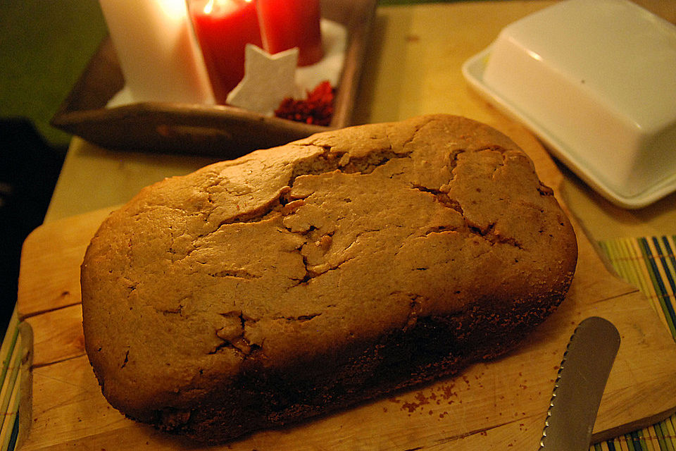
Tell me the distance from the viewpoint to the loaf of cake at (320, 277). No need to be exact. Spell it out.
thirty-two centimetres
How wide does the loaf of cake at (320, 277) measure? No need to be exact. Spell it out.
thirteen centimetres
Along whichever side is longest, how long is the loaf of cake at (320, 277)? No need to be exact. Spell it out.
twenty-five centimetres
